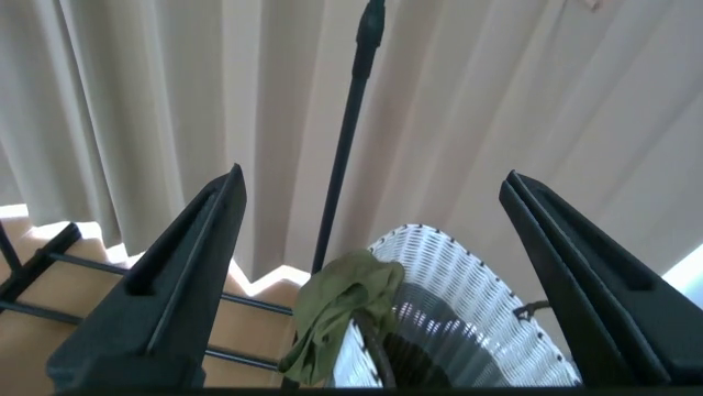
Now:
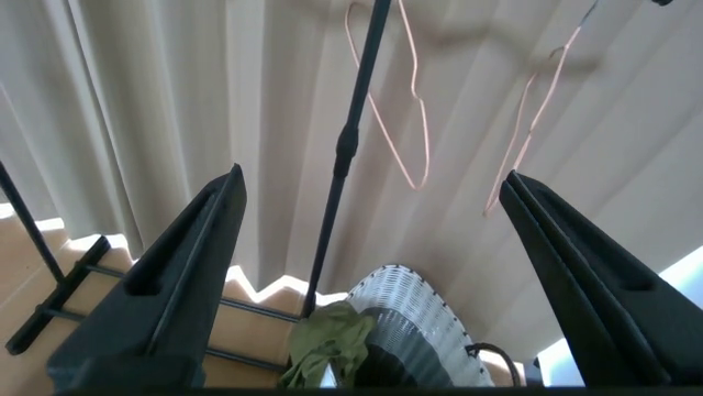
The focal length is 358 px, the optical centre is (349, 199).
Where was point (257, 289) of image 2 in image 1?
[252, 280]
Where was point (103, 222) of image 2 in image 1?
[74, 209]
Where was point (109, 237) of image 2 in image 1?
[79, 224]
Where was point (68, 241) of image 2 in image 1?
[32, 229]
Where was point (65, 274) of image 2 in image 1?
[23, 263]
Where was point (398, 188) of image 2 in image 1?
[415, 138]
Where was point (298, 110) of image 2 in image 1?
[301, 37]
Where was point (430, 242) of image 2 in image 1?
[451, 210]
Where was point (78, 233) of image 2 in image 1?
[43, 220]
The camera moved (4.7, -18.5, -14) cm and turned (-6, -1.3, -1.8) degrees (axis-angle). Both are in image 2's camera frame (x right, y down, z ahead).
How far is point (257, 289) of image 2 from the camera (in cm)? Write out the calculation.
In image 1: (252, 280)
Lens distortion: small
With the camera's turn undone = (252, 280) rotated by (6, 1.3, 1.8) degrees = (260, 238)
Shift in y = 238 - 289 = -51 px
Pixels from centre = 238 - 199 = 39 px
Depth = (focal length · move down - pixels from centre · move ahead) / shift = (358 · (-18.5) - 39 · (-14)) / (-51) = (-6623 - (-546)) / (-51) = -6077 / (-51) = 119.2 cm
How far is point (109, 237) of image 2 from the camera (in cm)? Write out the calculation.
In image 1: (79, 224)
Lens distortion: small
With the camera's turn undone = (79, 224) rotated by (6, 1.3, 1.8) degrees = (92, 178)
Shift in y = 178 - 237 = -59 px
Pixels from centre = 178 - 199 = -21 px
Depth = (focal length · move down - pixels from centre · move ahead) / shift = (358 · (-18.5) - (-21) · (-14)) / (-59) = (-6623 - 294) / (-59) = -6917 / (-59) = 117.2 cm
